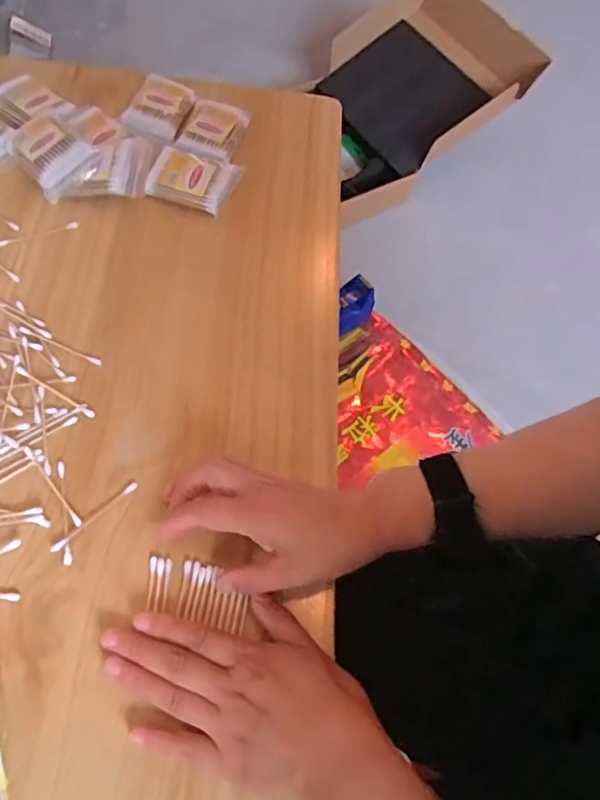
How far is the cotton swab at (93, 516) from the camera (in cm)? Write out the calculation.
Endpoints: (50, 551), (136, 481)
Actual size ≈ 7.7 cm
Size in the image = √((136 - 50)² + (551 - 481)²) = 111 px
Focal length ≈ 550 px
Depth = focal length × actual size / size in the image = 550 × 7.7 / 111 = 38.2 cm
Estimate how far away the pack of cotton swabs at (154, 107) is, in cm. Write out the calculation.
Endpoints: (174, 80), (144, 133)
Actual size ≈ 6.2 cm
Size in the image = √((174 - 144)² + (133 - 80)²) = 61 px
Depth = focal length × actual size / size in the image = 550 × 6.2 / 61 = 55.9 cm
